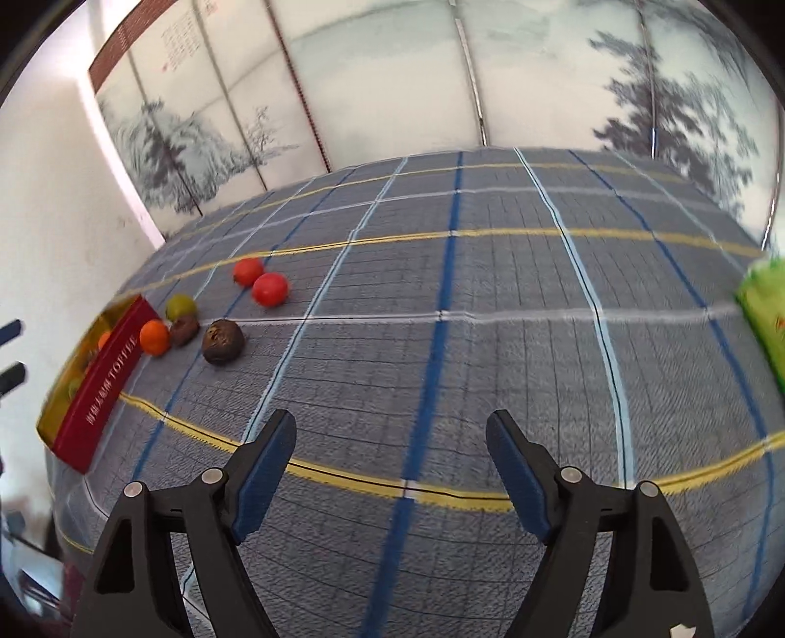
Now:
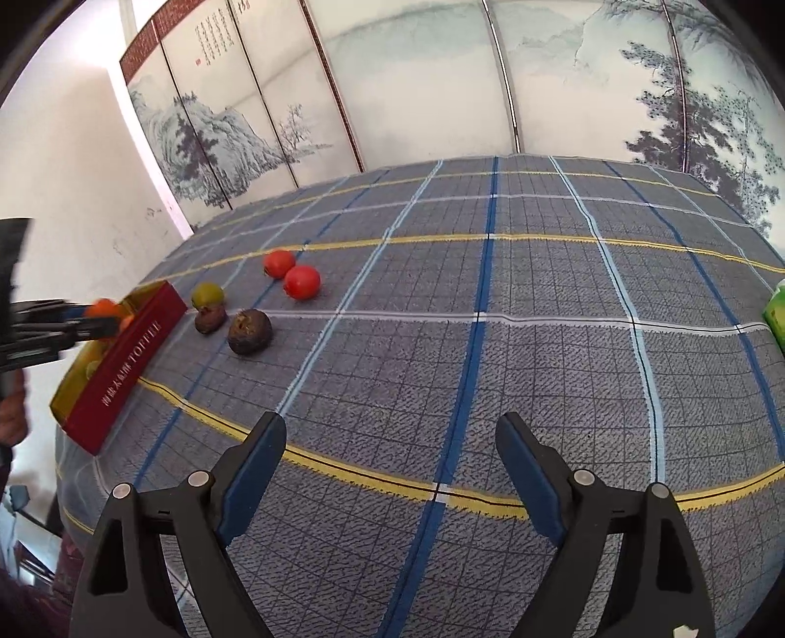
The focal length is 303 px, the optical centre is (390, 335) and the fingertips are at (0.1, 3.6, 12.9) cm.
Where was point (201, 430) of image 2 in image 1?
[183, 441]
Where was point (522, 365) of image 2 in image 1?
[485, 362]
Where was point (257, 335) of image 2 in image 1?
[230, 345]
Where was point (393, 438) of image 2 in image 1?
[362, 438]
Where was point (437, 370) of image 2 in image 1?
[402, 370]
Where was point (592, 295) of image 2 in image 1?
[556, 288]
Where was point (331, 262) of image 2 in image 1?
[298, 267]
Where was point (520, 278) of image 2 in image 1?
[483, 274]
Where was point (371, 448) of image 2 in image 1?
[342, 449]
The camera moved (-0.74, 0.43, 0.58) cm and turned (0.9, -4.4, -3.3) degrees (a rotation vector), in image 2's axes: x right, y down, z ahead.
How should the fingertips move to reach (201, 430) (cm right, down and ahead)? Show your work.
Same point in image 1: (183, 441)
Lens distortion: too large to triangulate
Estimated depth ≈ 17.7 cm
Right of the camera ≈ -13.5 cm
Down from the camera ≈ 6.8 cm
From the fingertips = (right, down, depth) - fingertips = (-13.5, 6.8, 17.7) - (0.1, 3.6, 12.9) = (-13.6, 3.2, 4.8) cm
Between the fingers? no
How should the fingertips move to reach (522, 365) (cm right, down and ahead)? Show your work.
Same point in image 1: (485, 362)
Lens distortion: too large to triangulate
Estimated depth ≈ 15.2 cm
Right of the camera ≈ 7.1 cm
Down from the camera ≈ 1.7 cm
From the fingertips = (right, down, depth) - fingertips = (7.1, 1.7, 15.2) - (0.1, 3.6, 12.9) = (7.0, -1.9, 2.3) cm
Between the fingers? no
